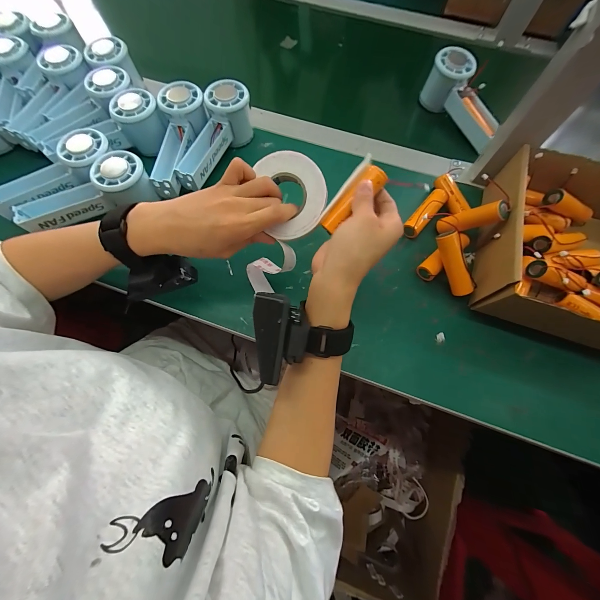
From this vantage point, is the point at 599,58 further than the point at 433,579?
No

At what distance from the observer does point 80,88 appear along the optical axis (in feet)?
1.241

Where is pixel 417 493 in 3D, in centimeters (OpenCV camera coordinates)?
(29.3, 48.4, 66.8)

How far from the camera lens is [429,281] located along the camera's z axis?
1.046 ft

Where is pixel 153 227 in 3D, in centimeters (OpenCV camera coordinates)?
(-12.8, -6.3, 23.4)

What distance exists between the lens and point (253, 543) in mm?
165

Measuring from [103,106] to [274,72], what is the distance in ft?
2.215

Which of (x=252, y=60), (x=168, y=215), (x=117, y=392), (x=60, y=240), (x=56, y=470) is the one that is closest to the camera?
(x=56, y=470)

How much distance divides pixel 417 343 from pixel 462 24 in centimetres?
63.2

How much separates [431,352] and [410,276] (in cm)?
9.1

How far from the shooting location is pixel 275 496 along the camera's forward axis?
215 millimetres

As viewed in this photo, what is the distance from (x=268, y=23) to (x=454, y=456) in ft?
3.769

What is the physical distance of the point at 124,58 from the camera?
37.6 centimetres

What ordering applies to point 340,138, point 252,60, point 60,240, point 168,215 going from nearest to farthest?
1. point 168,215
2. point 60,240
3. point 340,138
4. point 252,60

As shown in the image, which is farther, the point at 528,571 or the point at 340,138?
the point at 528,571

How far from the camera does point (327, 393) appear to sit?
9.12 inches

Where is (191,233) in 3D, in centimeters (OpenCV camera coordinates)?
(-9.3, -5.7, 22.8)

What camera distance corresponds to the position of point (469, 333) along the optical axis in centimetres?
30.3

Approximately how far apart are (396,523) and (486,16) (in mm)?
1109

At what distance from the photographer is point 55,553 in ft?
0.388

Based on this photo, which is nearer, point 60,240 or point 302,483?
point 302,483

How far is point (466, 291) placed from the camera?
0.296 metres

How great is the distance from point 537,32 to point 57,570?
34.36 inches
